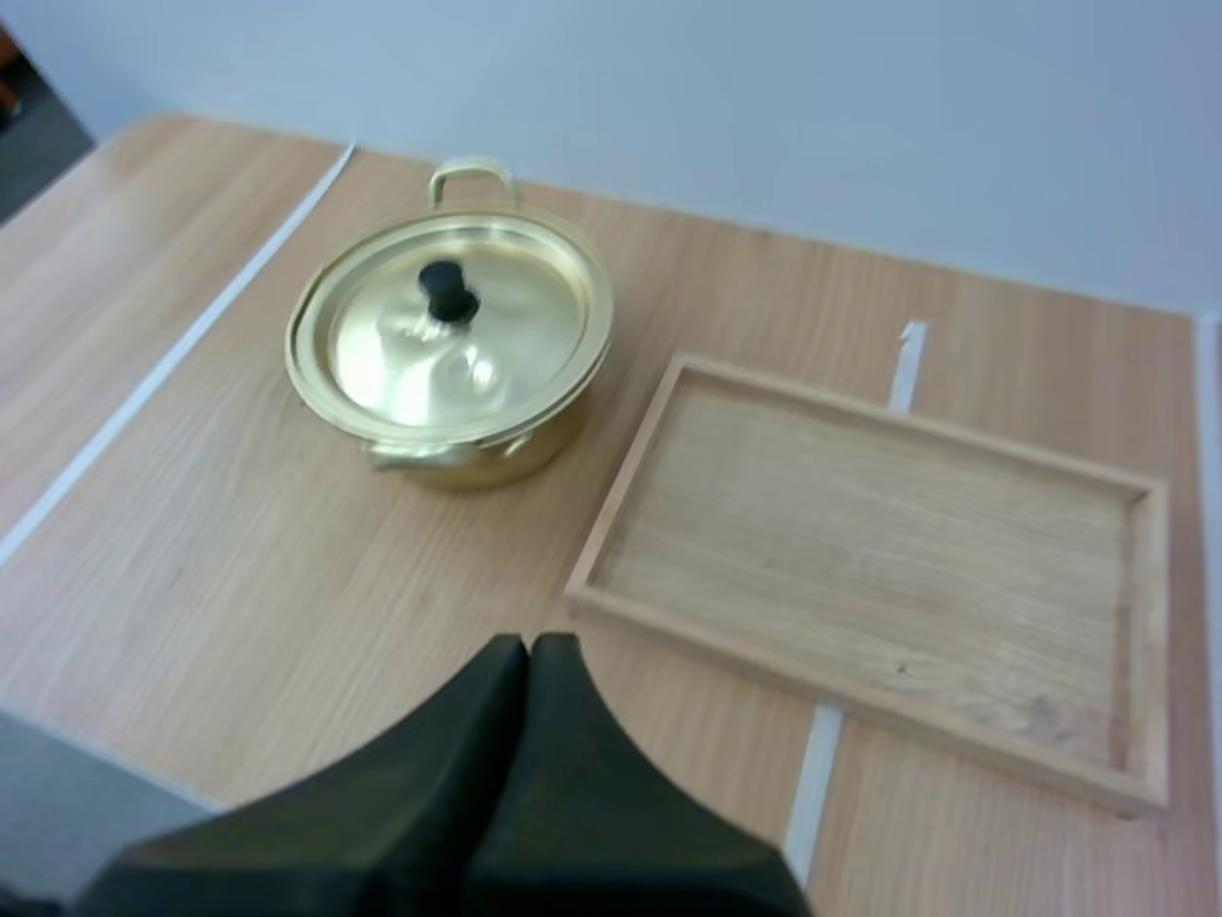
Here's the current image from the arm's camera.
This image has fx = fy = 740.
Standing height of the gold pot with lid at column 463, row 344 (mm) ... 89
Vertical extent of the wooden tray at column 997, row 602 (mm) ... 17
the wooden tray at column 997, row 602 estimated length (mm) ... 257
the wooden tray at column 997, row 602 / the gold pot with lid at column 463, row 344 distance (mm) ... 284
